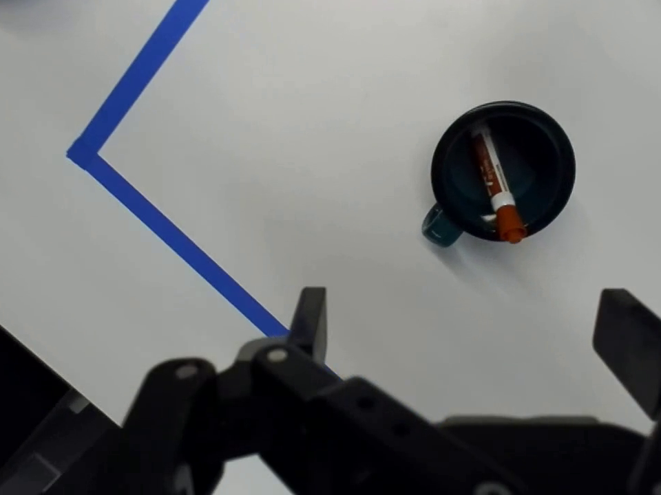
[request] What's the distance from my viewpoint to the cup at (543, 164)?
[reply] Its depth is about 394 mm.
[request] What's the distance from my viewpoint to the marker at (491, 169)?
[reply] Its depth is about 386 mm.
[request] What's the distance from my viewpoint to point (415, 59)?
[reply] Its depth is about 439 mm.
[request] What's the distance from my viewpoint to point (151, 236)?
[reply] Its depth is about 552 mm.
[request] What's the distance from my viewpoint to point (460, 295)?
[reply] Its depth is about 493 mm.
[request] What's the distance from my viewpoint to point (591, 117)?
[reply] Its depth is about 419 mm.
